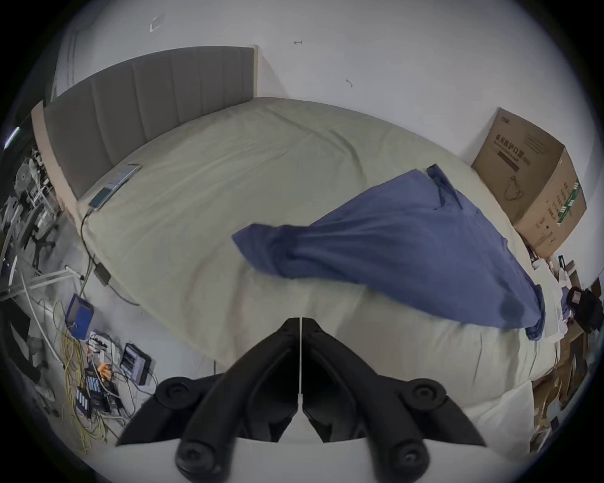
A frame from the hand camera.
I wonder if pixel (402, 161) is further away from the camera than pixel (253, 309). yep
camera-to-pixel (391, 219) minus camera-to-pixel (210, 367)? ~132 mm
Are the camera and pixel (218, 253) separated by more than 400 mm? nope
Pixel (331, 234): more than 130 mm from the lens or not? yep
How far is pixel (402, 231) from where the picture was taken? ~244 mm
